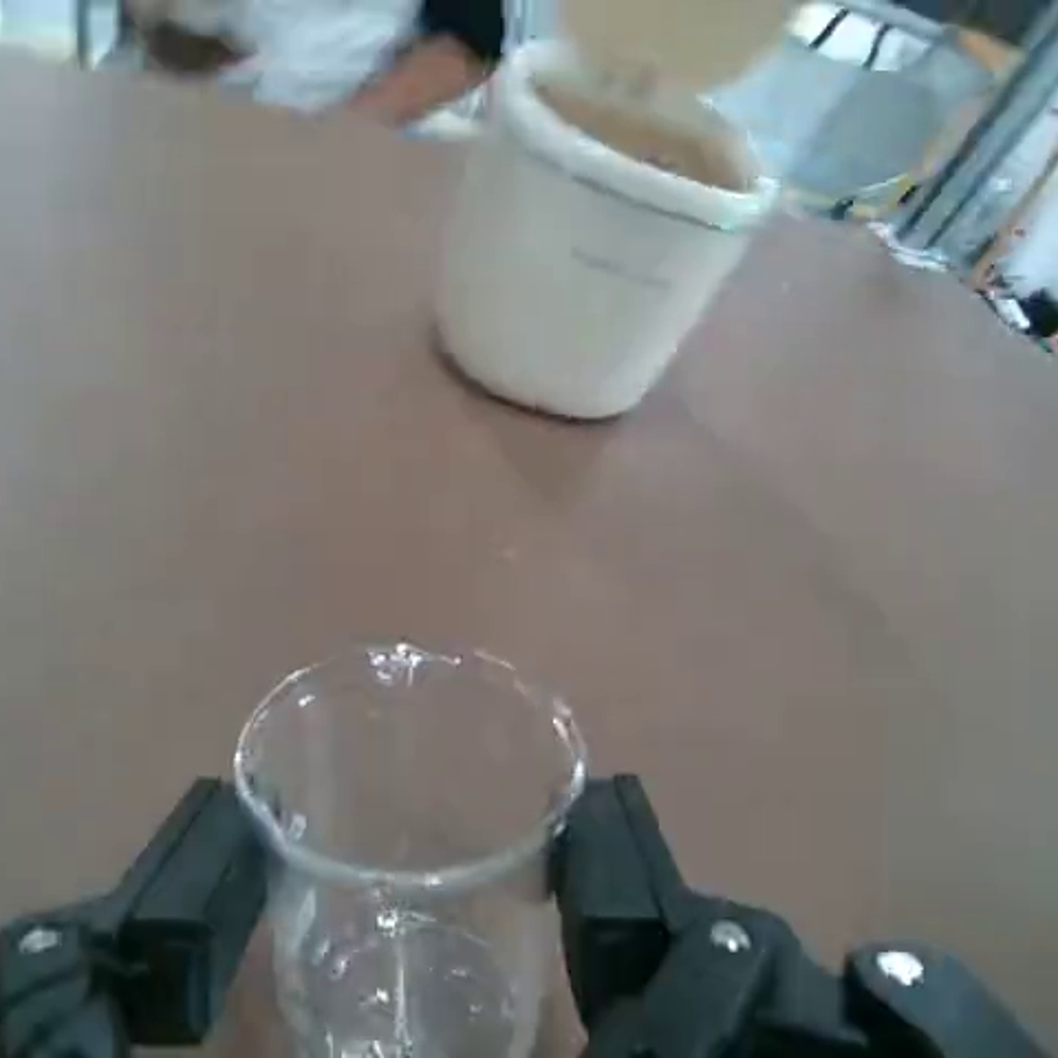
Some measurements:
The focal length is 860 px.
- To pick up the cup at (613, 199), how wide is it across? Reply in plain English.
- I'd say 129 mm.
- please estimate depth for the cup at (613, 199)
Reply in plain English.
- The depth is 348 mm.
